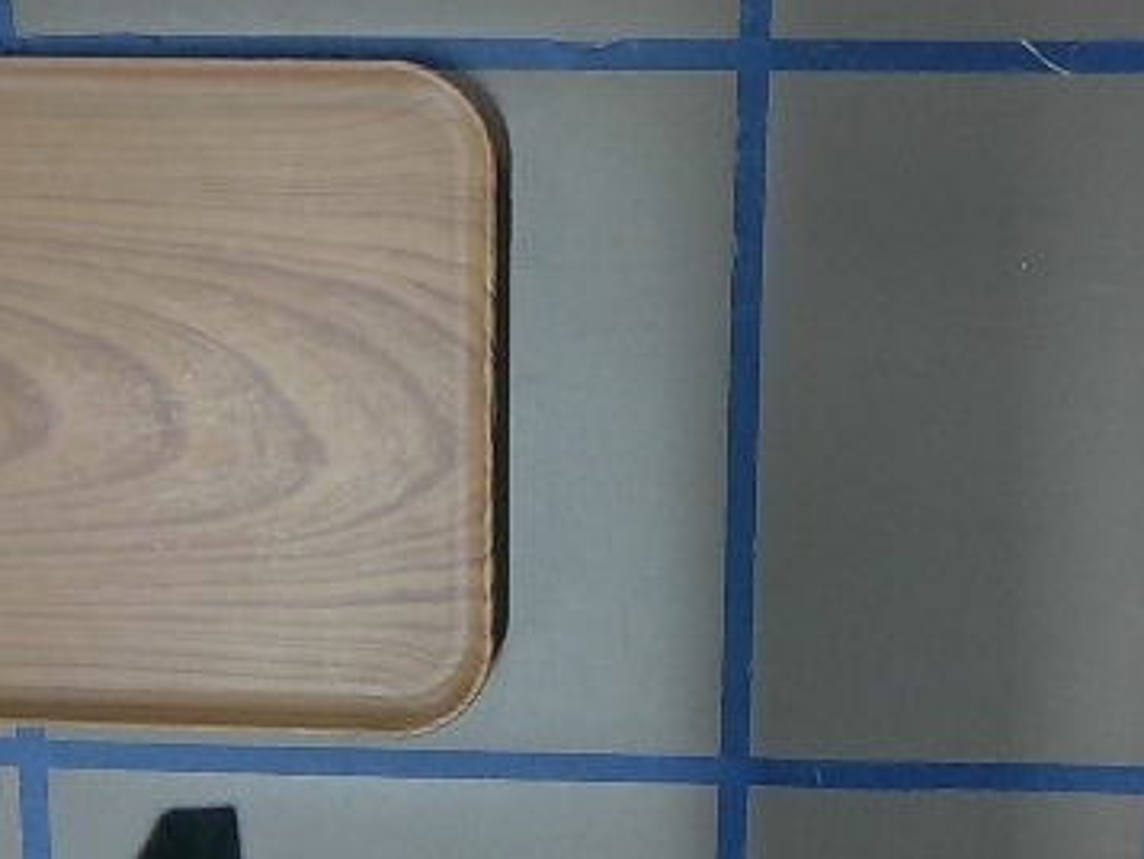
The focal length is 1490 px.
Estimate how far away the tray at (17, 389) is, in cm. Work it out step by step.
Physical size ≈ 22.3 cm
Edges: (21, 719), (29, 62)
Size in pixels = √((29 - 21)² + (719 - 62)²) = 657 px
Depth = focal length × physical size / size in pixels = 1490 × 22.3 / 657 = 50.6 cm
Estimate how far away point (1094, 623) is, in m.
0.493
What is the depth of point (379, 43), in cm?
47.4
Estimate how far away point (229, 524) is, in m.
0.498
